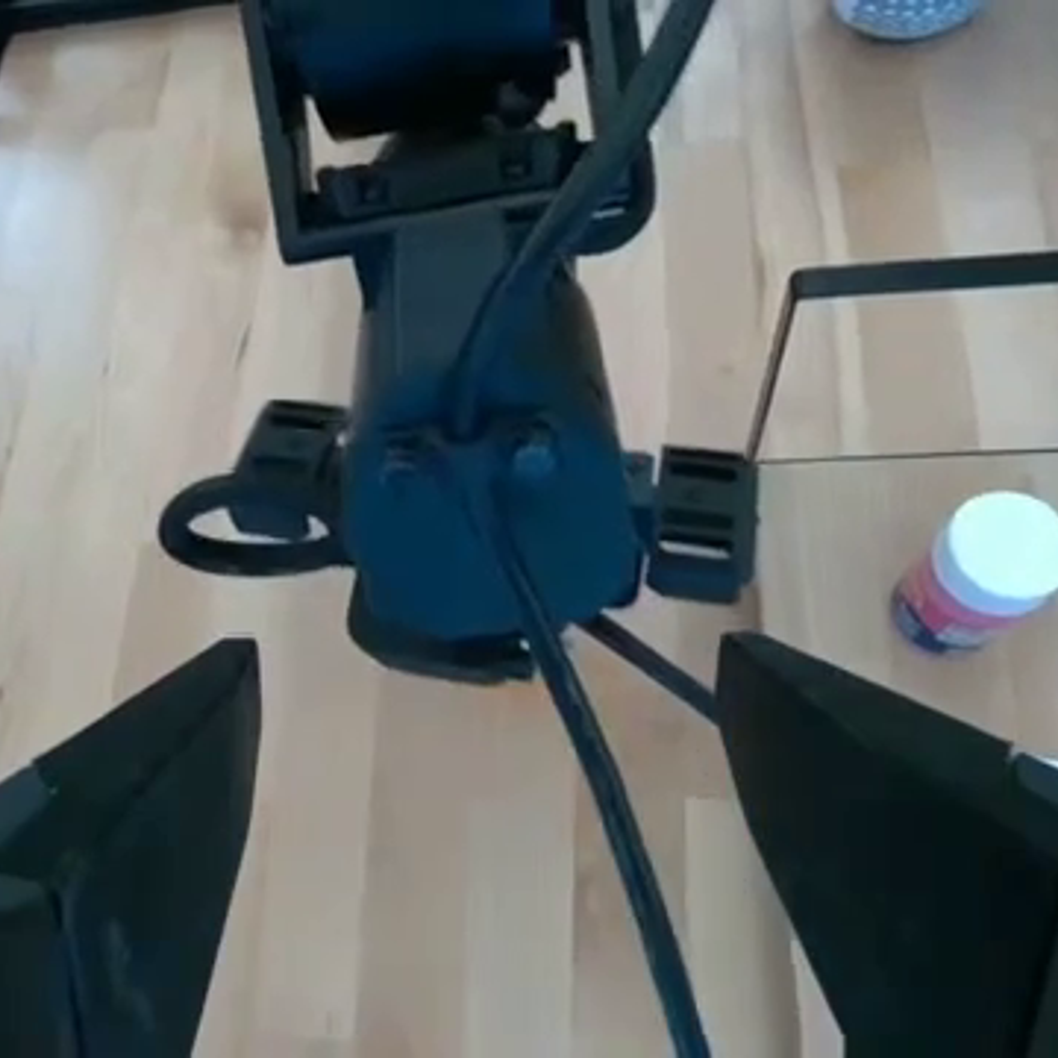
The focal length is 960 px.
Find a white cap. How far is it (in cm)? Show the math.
Position in the image: (1006, 548)
Edge pixels: (958, 600), (1050, 508)
Span in pixels = sqrt((1050 - 958)^2 + (600 - 508)^2) = 130 px
Physical span: about 4.1 cm
Depth = focal length * physical span / span in pixels = 960 * 4.1 / 130 = 30.3 cm
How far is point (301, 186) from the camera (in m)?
0.215
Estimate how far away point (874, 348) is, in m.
0.478
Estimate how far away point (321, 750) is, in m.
0.457
